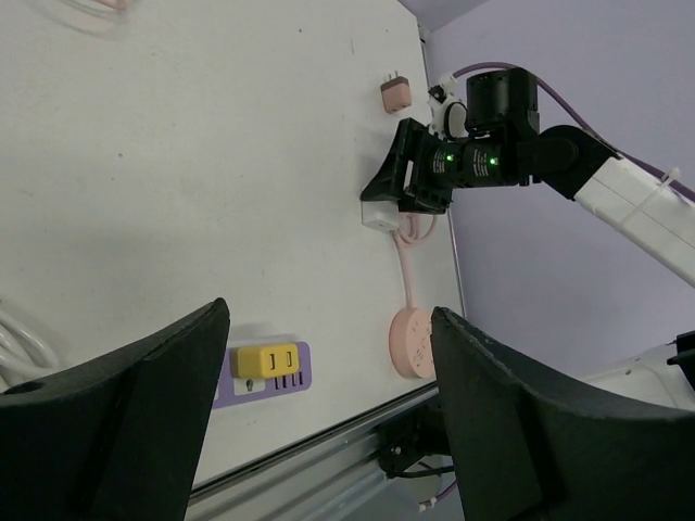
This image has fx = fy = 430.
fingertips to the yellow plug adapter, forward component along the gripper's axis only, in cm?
7.3 centimeters in the pointing direction.
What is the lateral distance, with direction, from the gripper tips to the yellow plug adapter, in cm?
Roughly 5.9 centimeters to the left.
